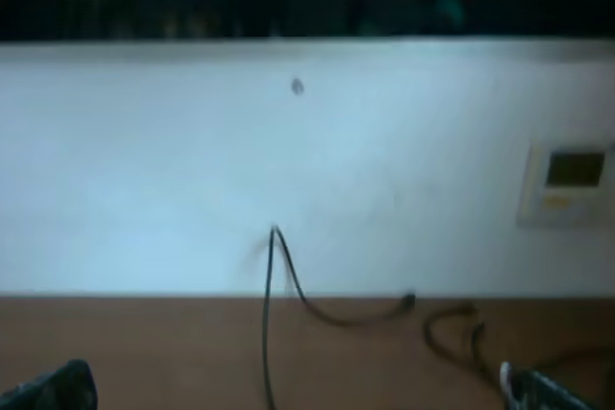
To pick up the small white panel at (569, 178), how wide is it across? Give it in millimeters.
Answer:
The physical width of the small white panel at (569, 178) comes out to 129 mm.
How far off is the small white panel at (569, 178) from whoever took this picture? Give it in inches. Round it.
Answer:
Looking through the camera, the small white panel at (569, 178) is about 25 in away.
